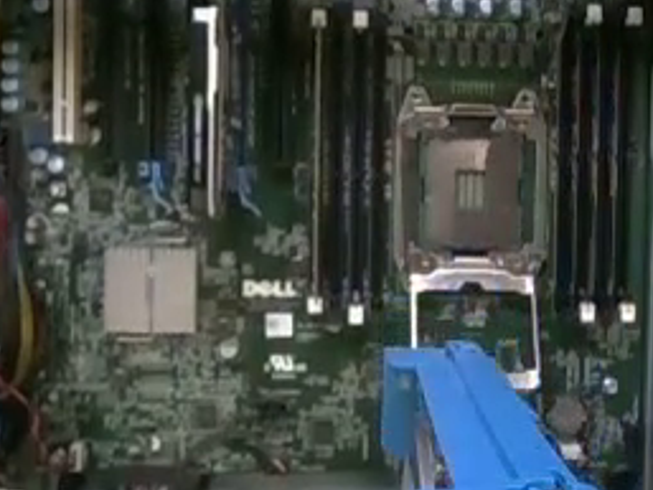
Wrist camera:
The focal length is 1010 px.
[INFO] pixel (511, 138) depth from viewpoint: 50.3 centimeters.
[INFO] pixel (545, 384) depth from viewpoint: 50.8 centimeters.
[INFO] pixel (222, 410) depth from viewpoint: 50.8 centimeters.
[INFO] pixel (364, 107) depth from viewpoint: 50.1 centimeters.
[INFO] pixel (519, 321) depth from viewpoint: 50.7 centimeters.
